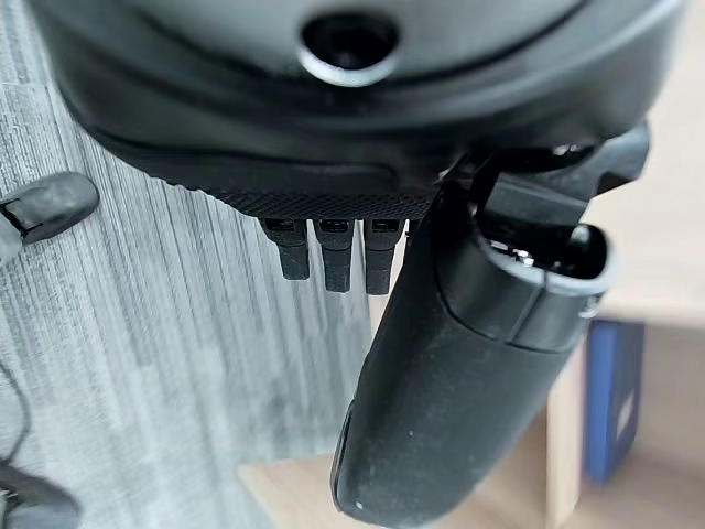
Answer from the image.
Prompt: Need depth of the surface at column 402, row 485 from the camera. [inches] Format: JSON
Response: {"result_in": 3}

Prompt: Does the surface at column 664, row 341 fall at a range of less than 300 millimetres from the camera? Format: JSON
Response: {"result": false}

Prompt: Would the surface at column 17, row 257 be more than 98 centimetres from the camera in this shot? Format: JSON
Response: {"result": false}

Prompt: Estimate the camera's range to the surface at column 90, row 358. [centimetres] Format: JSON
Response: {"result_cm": 51}

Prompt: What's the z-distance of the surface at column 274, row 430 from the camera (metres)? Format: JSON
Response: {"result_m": 0.70}

